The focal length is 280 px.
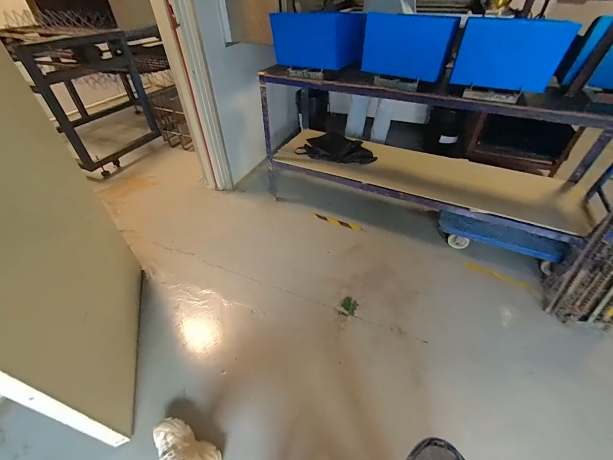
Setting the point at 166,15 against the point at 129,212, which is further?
the point at 129,212

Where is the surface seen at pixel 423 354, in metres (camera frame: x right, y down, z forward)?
(0.471, 0.504, 1.129)

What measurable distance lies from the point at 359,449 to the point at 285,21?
1637 mm

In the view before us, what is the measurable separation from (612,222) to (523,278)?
0.531m

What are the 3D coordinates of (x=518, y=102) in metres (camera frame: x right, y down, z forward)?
(0.765, -0.462, 1.005)

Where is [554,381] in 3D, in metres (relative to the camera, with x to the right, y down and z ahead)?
(1.200, 0.733, 1.350)

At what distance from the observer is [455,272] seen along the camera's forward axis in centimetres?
169.1

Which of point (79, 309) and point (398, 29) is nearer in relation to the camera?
point (79, 309)

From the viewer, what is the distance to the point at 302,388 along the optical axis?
1.014 m

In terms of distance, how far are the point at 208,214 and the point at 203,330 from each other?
829 millimetres

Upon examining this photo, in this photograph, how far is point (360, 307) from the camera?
1.339 meters

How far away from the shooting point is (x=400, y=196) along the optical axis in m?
1.458

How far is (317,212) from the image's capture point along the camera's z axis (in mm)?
1853

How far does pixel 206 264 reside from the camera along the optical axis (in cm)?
155.9

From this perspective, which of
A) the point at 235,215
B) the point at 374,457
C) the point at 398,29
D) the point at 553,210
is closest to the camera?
the point at 374,457

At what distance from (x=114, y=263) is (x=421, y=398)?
4.361ft

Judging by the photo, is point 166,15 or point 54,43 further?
point 54,43

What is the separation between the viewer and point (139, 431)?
95.2cm

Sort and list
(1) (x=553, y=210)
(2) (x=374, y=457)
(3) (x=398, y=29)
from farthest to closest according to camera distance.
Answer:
(1) (x=553, y=210), (3) (x=398, y=29), (2) (x=374, y=457)

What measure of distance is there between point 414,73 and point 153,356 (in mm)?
1529

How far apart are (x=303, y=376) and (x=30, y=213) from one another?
1017 millimetres

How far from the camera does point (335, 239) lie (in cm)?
164.2

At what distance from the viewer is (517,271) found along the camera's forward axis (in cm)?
153.0
